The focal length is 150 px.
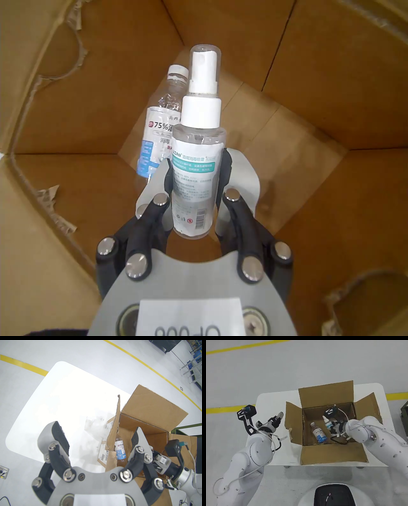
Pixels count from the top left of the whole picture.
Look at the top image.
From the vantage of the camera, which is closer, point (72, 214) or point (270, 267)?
point (270, 267)

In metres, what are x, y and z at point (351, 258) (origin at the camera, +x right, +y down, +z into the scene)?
(0.114, 0.071, 0.102)

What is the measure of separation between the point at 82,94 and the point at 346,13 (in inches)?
8.98

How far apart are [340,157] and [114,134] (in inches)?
12.89

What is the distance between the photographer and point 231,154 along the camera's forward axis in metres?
0.112

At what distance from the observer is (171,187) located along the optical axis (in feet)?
0.382

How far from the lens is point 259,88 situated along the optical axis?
200mm

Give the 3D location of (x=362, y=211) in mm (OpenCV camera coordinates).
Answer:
(139, 41, 118)

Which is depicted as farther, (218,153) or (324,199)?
(324,199)

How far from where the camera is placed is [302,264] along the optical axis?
0.461ft

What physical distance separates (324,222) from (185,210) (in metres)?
0.146

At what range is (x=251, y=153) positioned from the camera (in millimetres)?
220

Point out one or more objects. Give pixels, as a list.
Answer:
- blue-labelled clear bottle [158,136]
- clear white-capped spray bottle [198,140]

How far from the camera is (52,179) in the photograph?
0.150 m

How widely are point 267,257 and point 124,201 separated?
179mm

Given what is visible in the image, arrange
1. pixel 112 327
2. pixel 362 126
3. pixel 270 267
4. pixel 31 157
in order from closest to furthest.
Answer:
pixel 112 327 → pixel 270 267 → pixel 362 126 → pixel 31 157

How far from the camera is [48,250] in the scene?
0.112 metres

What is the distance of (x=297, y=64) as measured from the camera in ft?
0.388
